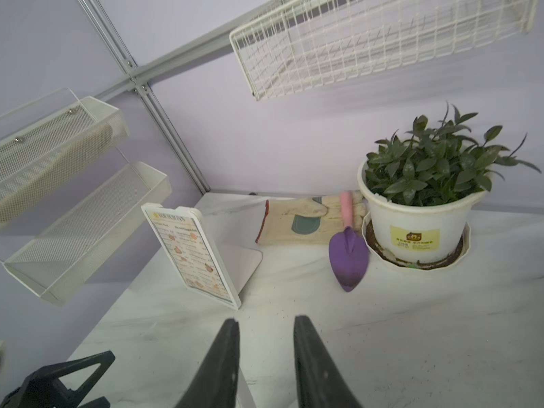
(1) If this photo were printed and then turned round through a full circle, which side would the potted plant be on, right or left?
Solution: right
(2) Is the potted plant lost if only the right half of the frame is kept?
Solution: no
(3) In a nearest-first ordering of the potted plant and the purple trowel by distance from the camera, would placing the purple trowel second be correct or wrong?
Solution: correct
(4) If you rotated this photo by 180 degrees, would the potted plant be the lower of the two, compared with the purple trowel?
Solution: yes
